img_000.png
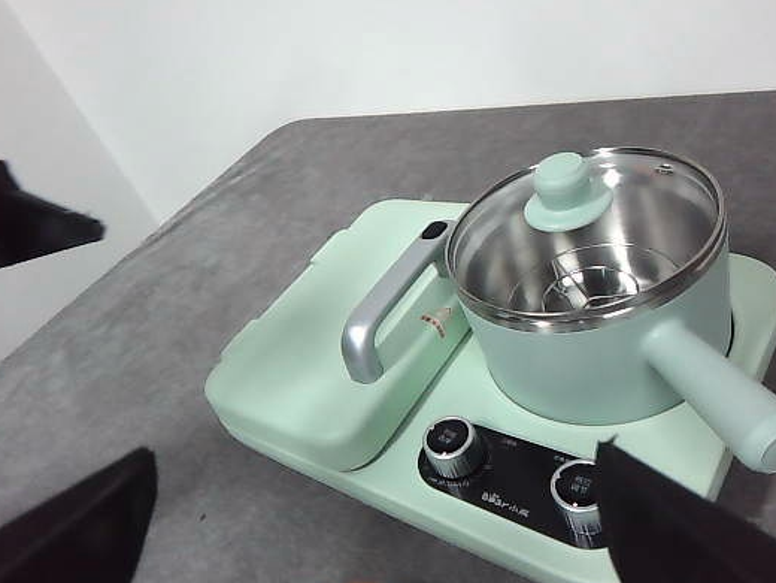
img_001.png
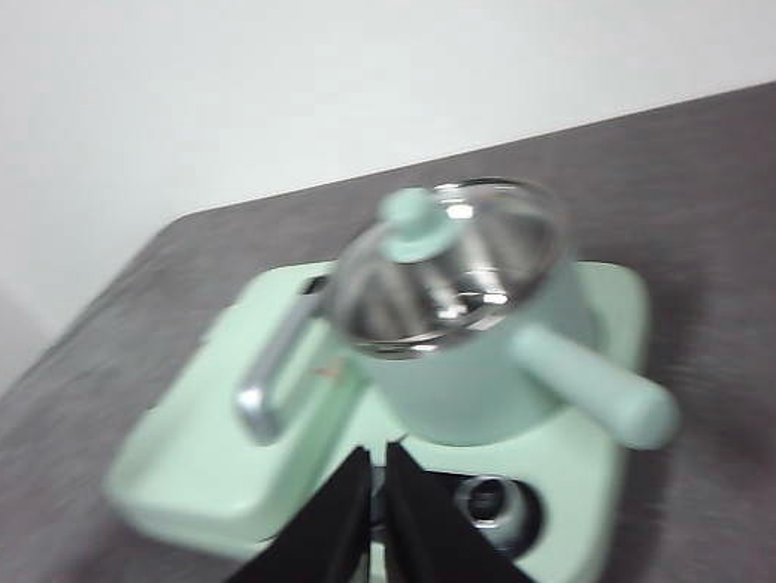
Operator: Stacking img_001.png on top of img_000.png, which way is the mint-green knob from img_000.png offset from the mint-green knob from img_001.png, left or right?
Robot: right
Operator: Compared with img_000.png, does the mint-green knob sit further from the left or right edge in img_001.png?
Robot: right
